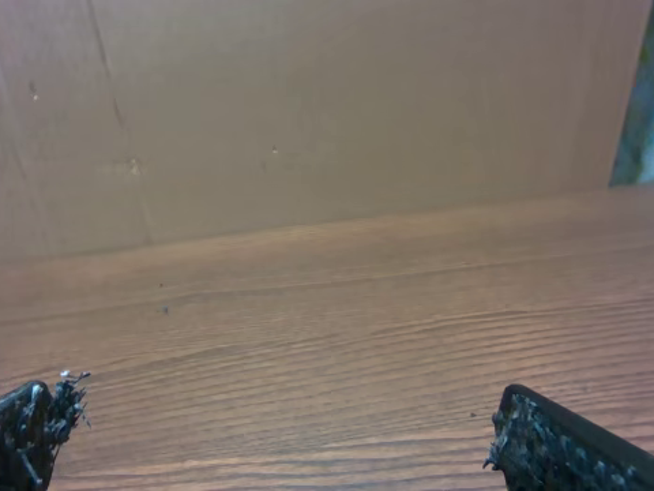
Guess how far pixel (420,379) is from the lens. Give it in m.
The camera is 0.349m from pixel (420,379).
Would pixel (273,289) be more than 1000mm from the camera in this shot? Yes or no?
No.
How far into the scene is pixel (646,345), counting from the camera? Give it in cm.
The depth is 36.9cm.
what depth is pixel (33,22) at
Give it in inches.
Close to 19.0in.
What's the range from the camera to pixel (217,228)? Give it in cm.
It's roughly 62.3cm from the lens.
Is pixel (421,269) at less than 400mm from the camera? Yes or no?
No.
